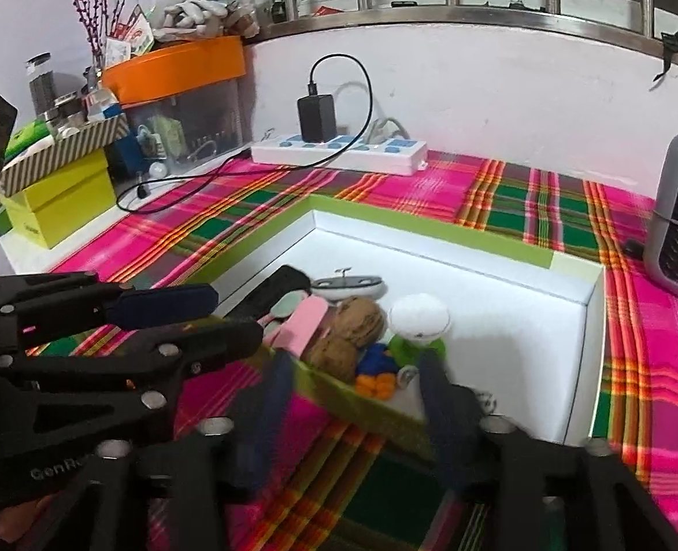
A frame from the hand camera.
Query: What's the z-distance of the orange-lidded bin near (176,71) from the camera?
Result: 0.430 m.
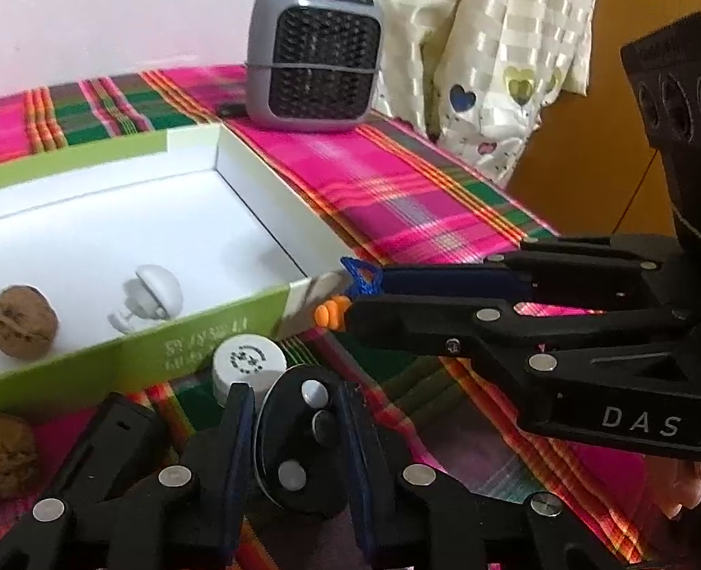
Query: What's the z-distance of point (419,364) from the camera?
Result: 0.191 m.
